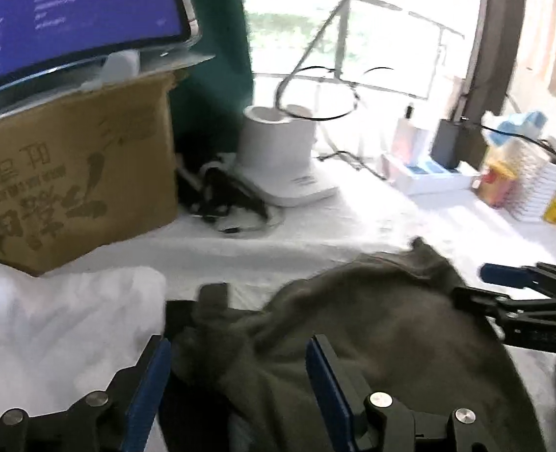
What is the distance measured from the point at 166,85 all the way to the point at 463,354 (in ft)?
0.898

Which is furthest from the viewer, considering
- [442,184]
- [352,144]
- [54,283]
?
[352,144]

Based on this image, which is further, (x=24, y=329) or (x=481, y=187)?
(x=481, y=187)

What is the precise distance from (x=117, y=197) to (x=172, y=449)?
170 mm

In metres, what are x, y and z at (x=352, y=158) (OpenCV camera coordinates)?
(0.105, -0.096, 0.412)

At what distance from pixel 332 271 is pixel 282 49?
1.805m

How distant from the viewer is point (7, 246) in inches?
5.82

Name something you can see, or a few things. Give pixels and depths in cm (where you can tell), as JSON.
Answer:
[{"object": "olive-brown small garment", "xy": [380, 333], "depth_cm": 17.4}, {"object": "cardboard box", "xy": [36, 191], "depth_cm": 14.8}, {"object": "tablet", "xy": [46, 14]}]

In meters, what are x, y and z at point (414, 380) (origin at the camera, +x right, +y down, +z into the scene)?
(0.088, 0.091, 0.157)

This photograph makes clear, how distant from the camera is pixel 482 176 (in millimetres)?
397

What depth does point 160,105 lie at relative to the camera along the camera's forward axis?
7.11 inches

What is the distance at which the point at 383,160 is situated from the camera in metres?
0.382

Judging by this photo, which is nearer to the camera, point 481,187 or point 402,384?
point 402,384

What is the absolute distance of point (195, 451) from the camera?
116 millimetres

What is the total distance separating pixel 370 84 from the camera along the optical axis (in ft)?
6.036

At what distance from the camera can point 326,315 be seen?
0.562ft

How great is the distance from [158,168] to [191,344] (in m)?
0.133

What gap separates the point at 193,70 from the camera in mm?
263
